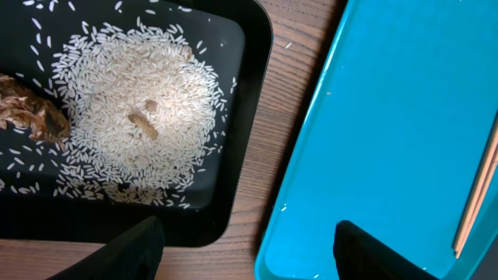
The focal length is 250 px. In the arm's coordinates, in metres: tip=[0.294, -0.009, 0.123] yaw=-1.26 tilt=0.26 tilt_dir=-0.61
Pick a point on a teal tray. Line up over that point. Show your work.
Teal tray: at (389, 117)
Where the gripper would land: (217, 135)
Gap right in the picture ≈ 0.169 m
Gap up in the picture ≈ 0.011 m
Picture right, in the arm's axes = (cos(yaw), sin(yaw)) = (cos(-1.26), sin(-1.26)) = (0.306, -0.952)
Picture up, in the arm's axes = (-sin(yaw), cos(yaw)) = (0.952, 0.306)
Move = gap right * picture right + gap up * picture up = 0.169 * (0.306, -0.952) + 0.011 * (0.952, 0.306) = (0.062, -0.158) m
New position = tip + move = (0.294, -0.009) + (0.062, -0.158) = (0.356, -0.167) m
Length of the move = sqrt(0.062^2 + (-0.158)^2) = 0.170 m
Already lined up (within 0.02 m)? 0.170 >= 0.02, so no
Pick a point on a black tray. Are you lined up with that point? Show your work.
Black tray: at (238, 124)
Where the gripper would land: (217, 135)
Gap right in the picture ≈ 0.016 m
Gap up in the picture ≈ 0.012 m
Picture right, in the arm's axes = (cos(yaw), sin(yaw)) = (cos(-1.26), sin(-1.26)) = (0.306, -0.952)
Picture up, in the arm's axes = (-sin(yaw), cos(yaw)) = (0.952, 0.306)
Move = gap right * picture right + gap up * picture up = 0.016 * (0.306, -0.952) + 0.012 * (0.952, 0.306) = (0.016, -0.012) m
New position = tip + move = (0.294, -0.009) + (0.016, -0.012) = (0.310, -0.021) m
Length of the move = sqrt(0.016^2 + (-0.012)^2) = 0.02000 m
Lined up (within 0.02 m)? 0.02000 >= 0.02, so no
